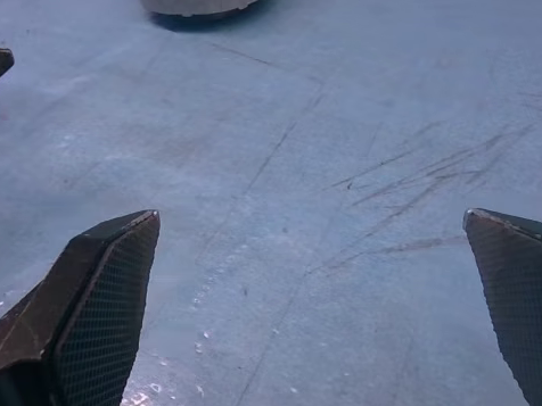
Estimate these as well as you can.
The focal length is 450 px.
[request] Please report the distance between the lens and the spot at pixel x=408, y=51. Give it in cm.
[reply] ~24.6cm.
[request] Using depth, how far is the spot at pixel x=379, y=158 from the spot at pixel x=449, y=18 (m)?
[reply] ~0.138m.
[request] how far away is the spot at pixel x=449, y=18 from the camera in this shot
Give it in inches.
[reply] ~10.6in.
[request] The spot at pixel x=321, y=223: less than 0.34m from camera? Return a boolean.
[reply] True
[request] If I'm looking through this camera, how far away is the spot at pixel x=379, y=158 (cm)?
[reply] ~19.0cm.
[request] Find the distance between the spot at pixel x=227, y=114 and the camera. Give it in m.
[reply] ~0.217m.
